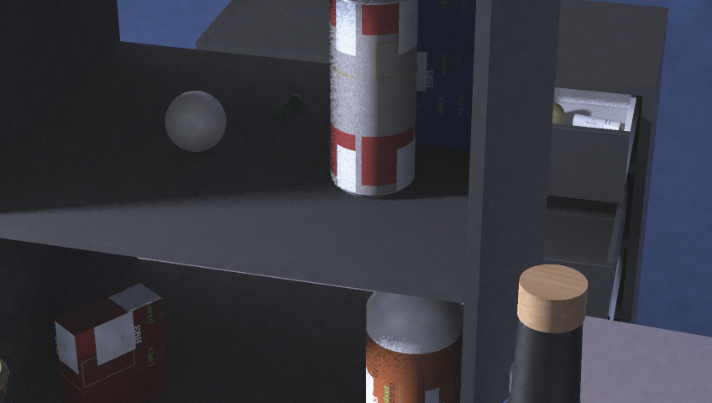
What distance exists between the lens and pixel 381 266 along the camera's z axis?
2.868 feet

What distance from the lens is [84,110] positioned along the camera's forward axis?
1.06 meters

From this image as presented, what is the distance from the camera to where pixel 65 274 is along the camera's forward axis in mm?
1124

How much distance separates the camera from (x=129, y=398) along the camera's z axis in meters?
1.07

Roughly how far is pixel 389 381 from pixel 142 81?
291 millimetres

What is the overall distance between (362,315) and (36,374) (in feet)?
0.83

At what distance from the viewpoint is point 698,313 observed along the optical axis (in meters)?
2.76

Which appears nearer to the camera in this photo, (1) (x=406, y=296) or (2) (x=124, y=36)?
(1) (x=406, y=296)

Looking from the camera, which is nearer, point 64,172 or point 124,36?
point 64,172

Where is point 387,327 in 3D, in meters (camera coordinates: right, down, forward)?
(0.020, 0.080, 0.971)

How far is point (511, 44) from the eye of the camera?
85.3cm

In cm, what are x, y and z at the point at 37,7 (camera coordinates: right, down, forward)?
(-21.4, -13.0, 102.3)

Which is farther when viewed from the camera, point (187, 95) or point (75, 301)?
point (75, 301)

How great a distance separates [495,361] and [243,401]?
0.21 meters

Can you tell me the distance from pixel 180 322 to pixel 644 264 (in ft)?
6.13

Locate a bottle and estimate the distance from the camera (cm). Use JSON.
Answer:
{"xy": [412, 349], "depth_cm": 97.2}

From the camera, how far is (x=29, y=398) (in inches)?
42.86

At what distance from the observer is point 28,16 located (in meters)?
1.01
